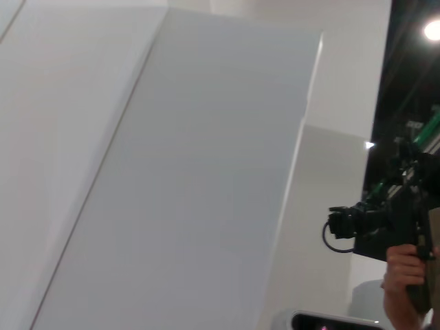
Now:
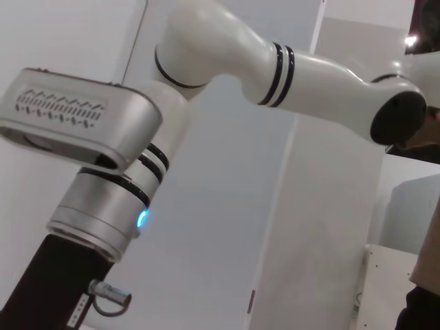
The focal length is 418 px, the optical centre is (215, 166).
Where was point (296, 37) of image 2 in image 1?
[279, 145]
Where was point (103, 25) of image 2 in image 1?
[82, 120]
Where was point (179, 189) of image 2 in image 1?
[148, 303]
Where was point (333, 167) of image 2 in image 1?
[301, 270]
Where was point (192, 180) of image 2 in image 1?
[163, 292]
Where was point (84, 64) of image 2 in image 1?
[56, 160]
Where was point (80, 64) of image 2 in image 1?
[53, 160]
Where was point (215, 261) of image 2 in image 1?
out of view
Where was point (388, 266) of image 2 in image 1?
out of view
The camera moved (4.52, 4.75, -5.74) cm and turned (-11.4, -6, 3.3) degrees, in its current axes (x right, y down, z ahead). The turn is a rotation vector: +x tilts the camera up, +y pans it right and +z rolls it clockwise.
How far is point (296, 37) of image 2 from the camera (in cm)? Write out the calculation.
In image 1: (279, 145)
Lens distortion: small
Corrected for the turn = (279, 145) rotated by (11.4, 6, -3.3) degrees = (324, 53)
Parallax in x = 324 - 296 = 28 px
Pixels from centre = 324 - 215 = 109 px
Depth = (focal length * move right - pixels from centre * move ahead) / parallax = (418 * 4.52 - 109 * (-5.74)) / 28 = (1889.36 - (-625.66)) / 28 = 2515.02 / 28 = 89.8 cm
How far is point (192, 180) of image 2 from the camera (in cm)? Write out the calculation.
In image 1: (163, 292)
Lens distortion: small
Corrected for the turn = (163, 292) rotated by (11.4, 6, -3.3) degrees = (213, 206)
Parallax in y = 206 - 180 = 26 px
Pixels from centre = 206 - 166 = 40 px
Depth = (focal length * move down - pixels from centre * move ahead) / parallax = (418 * 4.75 - 40 * (-5.74)) / 26 = (1985.5 - (-229.6)) / 26 = 2215.1 / 26 = 85.2 cm
